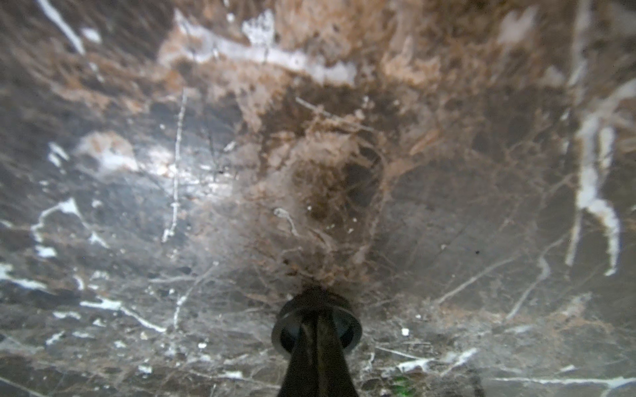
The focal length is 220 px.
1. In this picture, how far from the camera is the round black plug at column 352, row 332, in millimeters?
roughly 93 mm
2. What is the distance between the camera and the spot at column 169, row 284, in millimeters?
roughly 83 mm
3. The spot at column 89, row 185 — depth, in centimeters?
roughly 6.4 cm
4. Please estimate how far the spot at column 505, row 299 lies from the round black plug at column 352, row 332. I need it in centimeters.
roughly 7.3 cm
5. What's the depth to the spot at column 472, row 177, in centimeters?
roughly 7.2 cm
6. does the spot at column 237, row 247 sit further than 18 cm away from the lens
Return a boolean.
false
